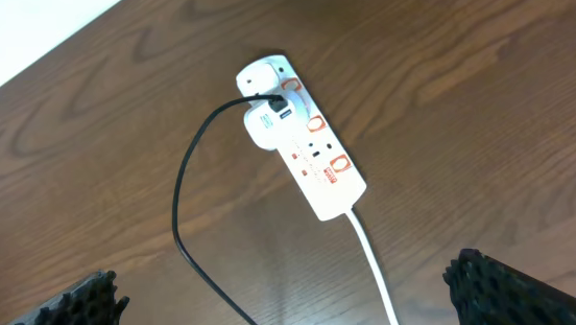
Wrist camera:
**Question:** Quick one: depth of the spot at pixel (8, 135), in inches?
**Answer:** 19.2 in.

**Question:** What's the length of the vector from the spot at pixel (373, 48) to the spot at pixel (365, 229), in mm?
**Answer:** 220 mm.

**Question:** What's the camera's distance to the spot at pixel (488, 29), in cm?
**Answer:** 40.8 cm.

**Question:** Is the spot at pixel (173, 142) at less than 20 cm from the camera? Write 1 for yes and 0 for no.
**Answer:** 0

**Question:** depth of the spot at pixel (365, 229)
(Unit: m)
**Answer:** 0.400 m.

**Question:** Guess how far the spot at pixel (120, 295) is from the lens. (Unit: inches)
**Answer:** 17.1 in.

